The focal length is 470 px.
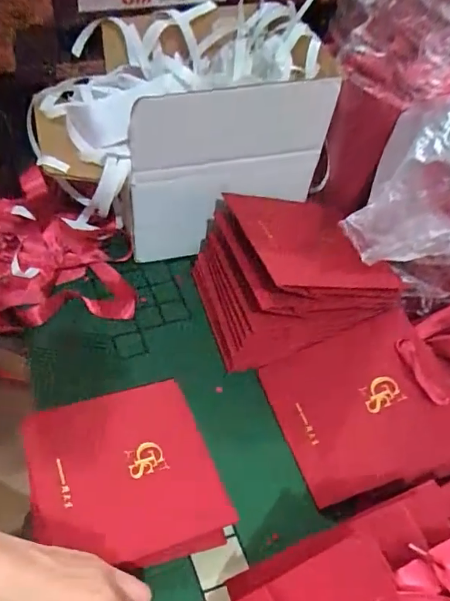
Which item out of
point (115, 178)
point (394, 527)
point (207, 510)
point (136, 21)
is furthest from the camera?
point (136, 21)

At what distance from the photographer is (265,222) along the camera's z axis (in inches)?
18.01

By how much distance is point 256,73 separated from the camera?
502mm

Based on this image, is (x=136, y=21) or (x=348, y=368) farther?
(x=136, y=21)

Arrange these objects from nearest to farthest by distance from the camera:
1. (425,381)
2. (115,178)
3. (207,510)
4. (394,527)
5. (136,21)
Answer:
(394,527) → (207,510) → (425,381) → (115,178) → (136,21)

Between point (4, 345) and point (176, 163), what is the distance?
239 mm

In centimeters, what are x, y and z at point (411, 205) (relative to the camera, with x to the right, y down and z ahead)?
(12.9, -6.2, 36.4)

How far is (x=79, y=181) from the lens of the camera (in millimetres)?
475

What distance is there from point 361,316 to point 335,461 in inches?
5.05

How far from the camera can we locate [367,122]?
50.2 centimetres

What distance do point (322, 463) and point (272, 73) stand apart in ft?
1.22

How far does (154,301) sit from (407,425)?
0.878 ft

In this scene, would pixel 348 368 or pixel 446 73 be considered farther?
pixel 446 73

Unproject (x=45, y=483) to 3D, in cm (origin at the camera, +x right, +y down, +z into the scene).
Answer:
(-13.8, 14.2, 33.0)

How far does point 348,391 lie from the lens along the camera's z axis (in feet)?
1.34

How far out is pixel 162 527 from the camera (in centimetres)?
32.3

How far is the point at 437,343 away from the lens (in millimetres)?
414

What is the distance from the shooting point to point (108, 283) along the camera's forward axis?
500 mm

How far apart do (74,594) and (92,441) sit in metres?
0.14

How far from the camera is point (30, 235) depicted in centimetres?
51.7

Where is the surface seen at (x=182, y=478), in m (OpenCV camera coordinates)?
(-0.034, 0.143, 0.352)

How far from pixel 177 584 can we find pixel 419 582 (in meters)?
0.17

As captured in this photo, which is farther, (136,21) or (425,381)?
(136,21)
